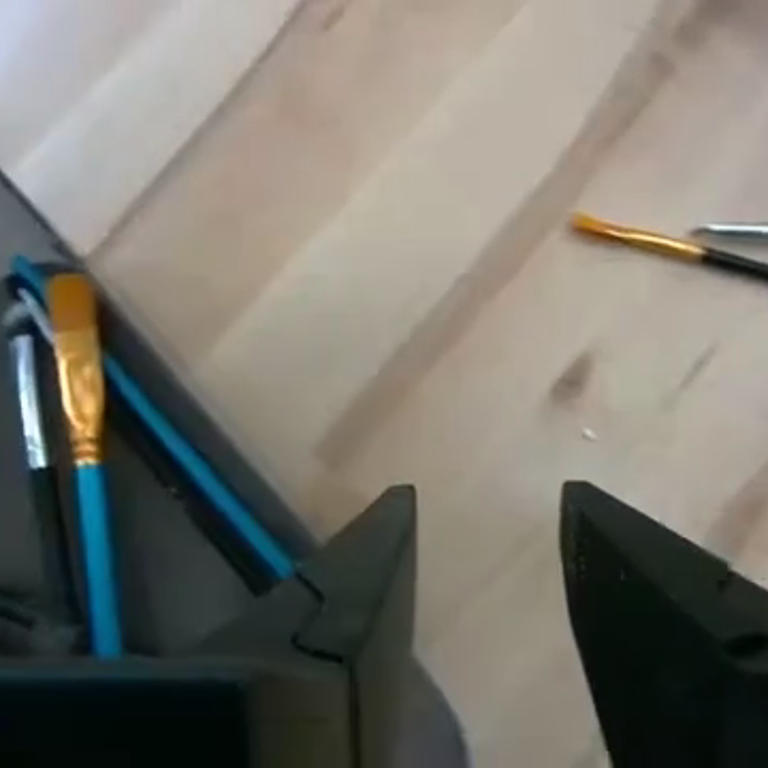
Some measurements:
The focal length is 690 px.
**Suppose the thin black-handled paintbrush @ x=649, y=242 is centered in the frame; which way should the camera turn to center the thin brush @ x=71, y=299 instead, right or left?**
Left.

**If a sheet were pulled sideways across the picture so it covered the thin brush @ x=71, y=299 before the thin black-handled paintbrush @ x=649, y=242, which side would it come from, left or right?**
Left.

